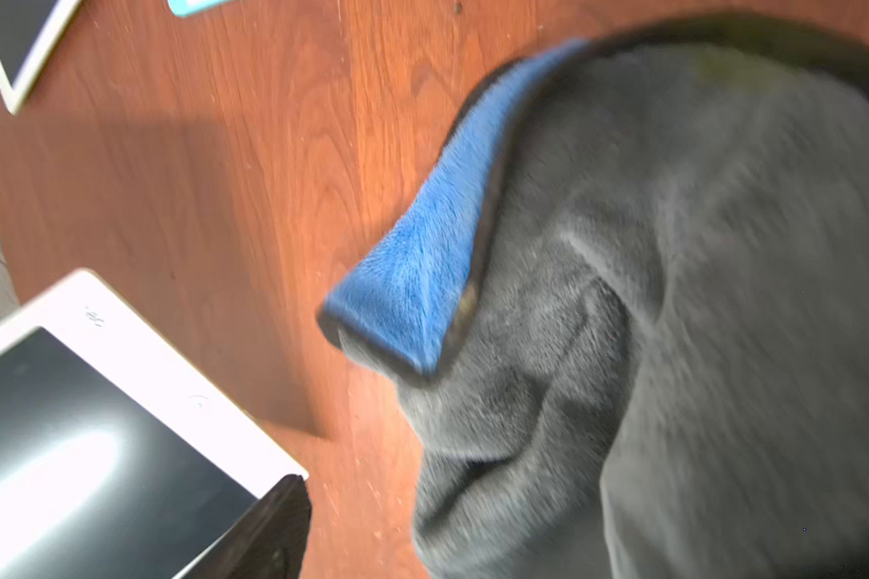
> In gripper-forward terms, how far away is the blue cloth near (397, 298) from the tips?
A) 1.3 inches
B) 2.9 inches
B
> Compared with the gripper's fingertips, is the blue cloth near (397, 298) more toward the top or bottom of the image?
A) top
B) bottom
A
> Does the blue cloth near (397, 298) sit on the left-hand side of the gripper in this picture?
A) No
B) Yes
B
